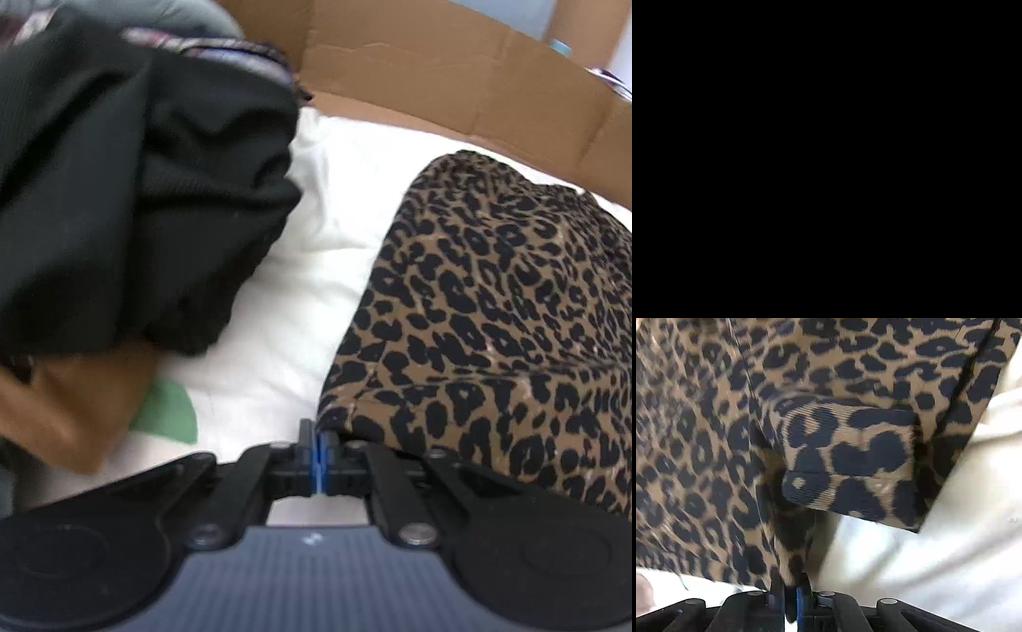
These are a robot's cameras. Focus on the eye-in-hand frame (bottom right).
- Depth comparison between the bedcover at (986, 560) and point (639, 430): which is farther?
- Point (639, 430)
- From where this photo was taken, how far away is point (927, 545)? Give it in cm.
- 15.6cm
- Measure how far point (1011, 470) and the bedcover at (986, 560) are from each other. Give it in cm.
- 5.2cm
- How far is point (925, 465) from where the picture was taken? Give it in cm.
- 15.7cm
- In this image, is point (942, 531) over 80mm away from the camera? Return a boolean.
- True
